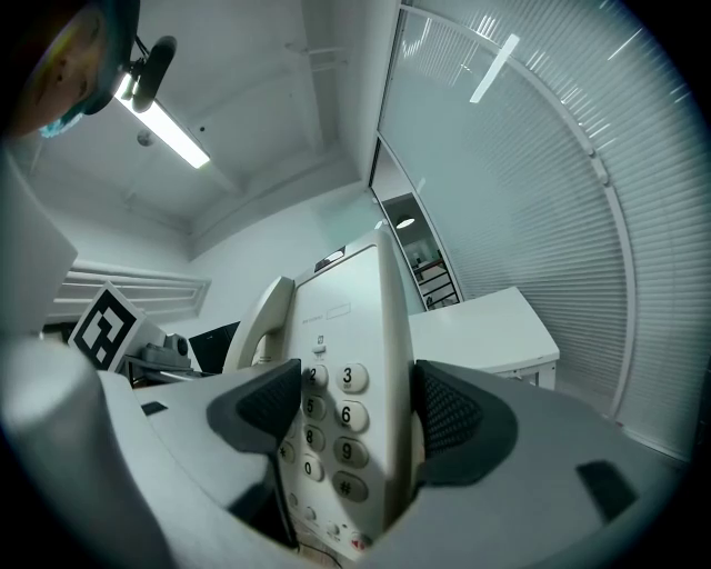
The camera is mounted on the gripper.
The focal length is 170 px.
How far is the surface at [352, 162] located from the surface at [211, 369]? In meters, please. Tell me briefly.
roughly 3.08 metres

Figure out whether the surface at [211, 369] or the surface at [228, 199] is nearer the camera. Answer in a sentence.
The surface at [211, 369] is closest.

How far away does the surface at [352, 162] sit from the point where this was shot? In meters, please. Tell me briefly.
Estimated at 2.10 metres.

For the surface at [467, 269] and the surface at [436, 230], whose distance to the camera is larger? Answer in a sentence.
That's the surface at [436, 230].

